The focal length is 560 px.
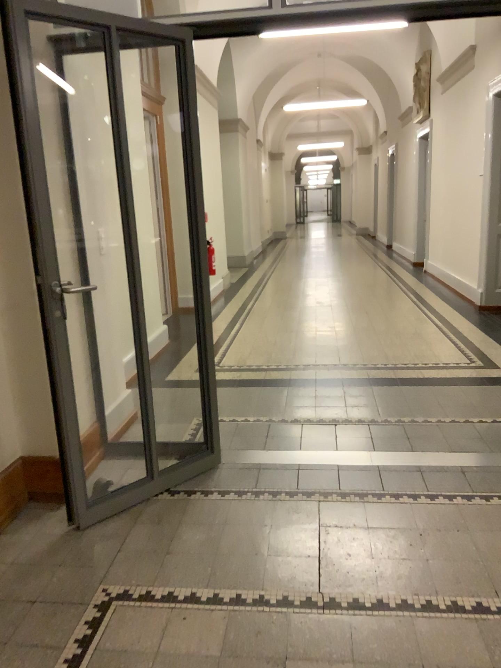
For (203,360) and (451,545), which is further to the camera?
(203,360)

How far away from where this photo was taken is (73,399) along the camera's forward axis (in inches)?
89.5

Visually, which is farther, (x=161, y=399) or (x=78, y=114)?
(x=161, y=399)

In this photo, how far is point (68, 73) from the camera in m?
3.05

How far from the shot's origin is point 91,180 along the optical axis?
311 centimetres

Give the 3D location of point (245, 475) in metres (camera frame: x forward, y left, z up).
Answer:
(2.79, 0.02, -0.74)

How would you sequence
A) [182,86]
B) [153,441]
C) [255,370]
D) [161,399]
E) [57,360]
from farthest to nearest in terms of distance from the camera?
[255,370] → [161,399] → [153,441] → [182,86] → [57,360]

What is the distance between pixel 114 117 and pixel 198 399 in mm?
1861

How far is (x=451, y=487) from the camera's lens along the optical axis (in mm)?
2596

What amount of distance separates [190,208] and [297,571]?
1.65 meters

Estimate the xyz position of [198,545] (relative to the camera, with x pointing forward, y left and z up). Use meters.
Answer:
(2.24, 0.20, -0.88)

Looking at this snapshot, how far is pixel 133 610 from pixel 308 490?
1.00 metres

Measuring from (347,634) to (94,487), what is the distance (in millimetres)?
1249

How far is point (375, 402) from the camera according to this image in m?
3.75

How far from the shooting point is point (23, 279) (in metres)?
2.49

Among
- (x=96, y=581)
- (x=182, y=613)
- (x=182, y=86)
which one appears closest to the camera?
(x=182, y=613)

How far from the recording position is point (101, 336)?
123 inches

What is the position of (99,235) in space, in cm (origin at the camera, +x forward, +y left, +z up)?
(318, 85, 52)

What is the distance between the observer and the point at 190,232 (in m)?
2.69

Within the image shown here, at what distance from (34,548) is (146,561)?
0.49 metres

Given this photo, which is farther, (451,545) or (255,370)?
(255,370)

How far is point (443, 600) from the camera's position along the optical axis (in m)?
1.87

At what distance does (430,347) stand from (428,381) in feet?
2.85
